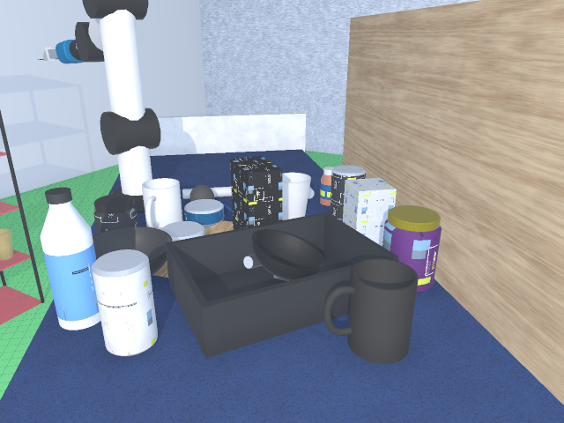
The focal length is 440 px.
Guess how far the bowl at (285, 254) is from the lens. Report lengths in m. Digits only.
0.708
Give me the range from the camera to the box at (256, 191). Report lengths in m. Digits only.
0.737
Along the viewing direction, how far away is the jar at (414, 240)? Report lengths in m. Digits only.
0.650
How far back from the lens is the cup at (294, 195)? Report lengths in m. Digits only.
0.926
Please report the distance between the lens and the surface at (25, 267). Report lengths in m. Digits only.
2.174
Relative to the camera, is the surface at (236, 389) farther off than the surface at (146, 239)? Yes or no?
No.
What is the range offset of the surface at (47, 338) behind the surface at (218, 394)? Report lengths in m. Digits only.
0.091
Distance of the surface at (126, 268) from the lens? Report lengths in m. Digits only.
0.514
